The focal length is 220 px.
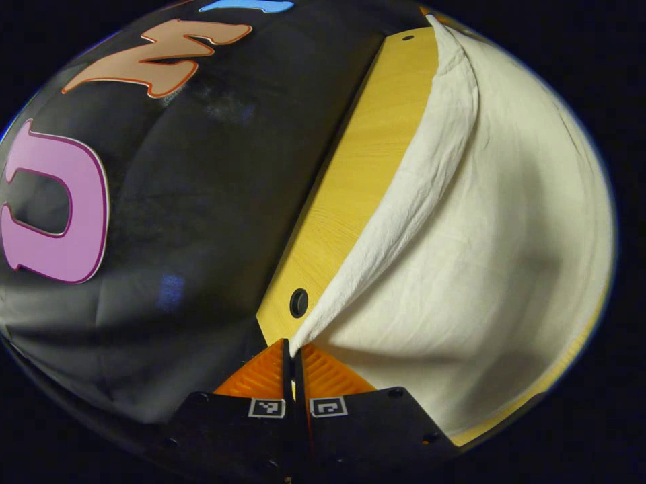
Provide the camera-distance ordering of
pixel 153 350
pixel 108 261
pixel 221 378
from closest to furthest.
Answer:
1. pixel 108 261
2. pixel 153 350
3. pixel 221 378

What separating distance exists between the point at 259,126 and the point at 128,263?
33.5 cm

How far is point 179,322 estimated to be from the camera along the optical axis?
12.28 inches

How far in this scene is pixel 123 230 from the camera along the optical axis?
0.213m

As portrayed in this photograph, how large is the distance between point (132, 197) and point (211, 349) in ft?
1.207

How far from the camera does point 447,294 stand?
15.3cm

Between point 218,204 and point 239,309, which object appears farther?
point 239,309

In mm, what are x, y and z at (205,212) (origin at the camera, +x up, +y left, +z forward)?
(53, 180, 296)

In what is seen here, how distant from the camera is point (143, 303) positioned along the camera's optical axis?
0.851 feet

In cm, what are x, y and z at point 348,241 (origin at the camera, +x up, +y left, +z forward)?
(0.1, -3.8, 31.0)

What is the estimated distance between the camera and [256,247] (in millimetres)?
381

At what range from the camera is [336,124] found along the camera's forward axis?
1.325 ft

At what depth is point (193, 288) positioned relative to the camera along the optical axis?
1.050 feet

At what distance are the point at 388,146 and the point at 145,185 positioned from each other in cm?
36.7

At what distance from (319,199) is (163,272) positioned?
313 millimetres

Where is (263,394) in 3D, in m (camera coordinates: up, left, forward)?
(-0.075, 0.023, 0.068)

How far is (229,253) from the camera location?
0.347m

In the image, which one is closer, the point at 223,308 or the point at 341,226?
the point at 341,226

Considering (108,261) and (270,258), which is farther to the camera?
(270,258)

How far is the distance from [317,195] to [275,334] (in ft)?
1.043

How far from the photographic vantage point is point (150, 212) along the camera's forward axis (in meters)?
0.235

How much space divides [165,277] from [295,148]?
0.345 m

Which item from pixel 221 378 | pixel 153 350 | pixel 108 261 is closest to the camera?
pixel 108 261
